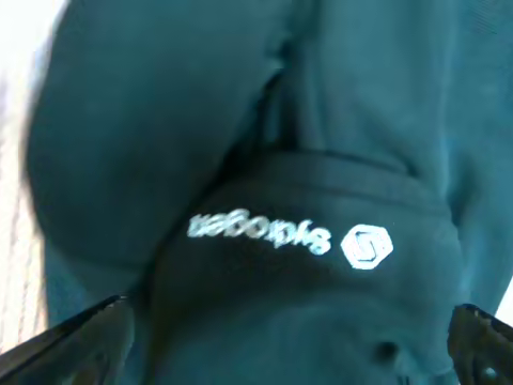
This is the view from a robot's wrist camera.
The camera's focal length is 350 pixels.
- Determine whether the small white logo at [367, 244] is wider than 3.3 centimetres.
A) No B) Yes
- A
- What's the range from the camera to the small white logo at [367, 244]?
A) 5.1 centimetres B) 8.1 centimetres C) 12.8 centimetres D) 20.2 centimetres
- C
